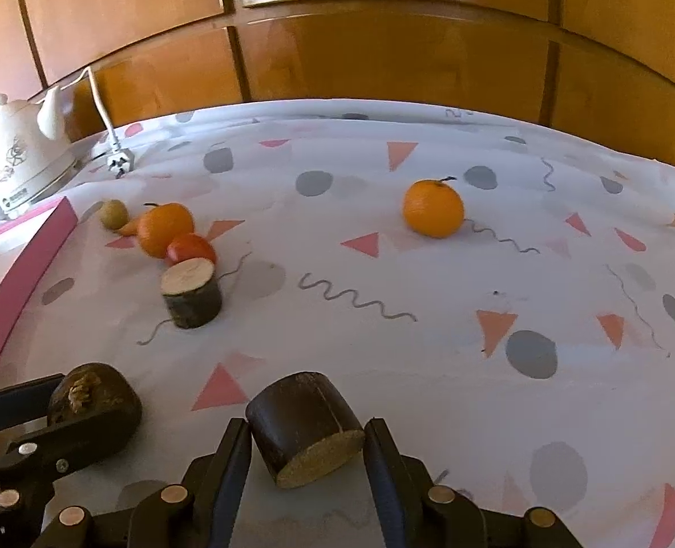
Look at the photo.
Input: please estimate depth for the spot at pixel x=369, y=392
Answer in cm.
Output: Roughly 14.2 centimeters.
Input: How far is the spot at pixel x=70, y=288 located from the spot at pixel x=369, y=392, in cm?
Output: About 21.6 centimeters.
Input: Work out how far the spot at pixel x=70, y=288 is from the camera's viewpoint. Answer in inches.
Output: Looks like 7.8 inches.
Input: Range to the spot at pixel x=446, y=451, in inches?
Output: Its depth is about 4.7 inches.
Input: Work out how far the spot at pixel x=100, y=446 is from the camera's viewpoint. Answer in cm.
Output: Somewhere near 9.7 centimeters.
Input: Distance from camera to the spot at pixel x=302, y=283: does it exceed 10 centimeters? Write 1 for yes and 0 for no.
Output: 1
